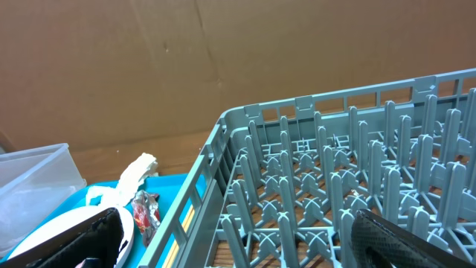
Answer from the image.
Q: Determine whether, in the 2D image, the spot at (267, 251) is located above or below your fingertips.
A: below
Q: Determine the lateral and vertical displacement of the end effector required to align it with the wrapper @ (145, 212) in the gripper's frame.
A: 0.127 metres to the left and 0.169 metres down
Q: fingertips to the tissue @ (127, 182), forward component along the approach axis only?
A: ~0.300 metres
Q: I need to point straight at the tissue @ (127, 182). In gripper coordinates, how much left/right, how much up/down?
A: 0.206 metres to the left and 0.202 metres down
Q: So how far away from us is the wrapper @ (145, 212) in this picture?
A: ~0.335 metres
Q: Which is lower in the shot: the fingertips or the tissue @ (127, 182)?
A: the fingertips
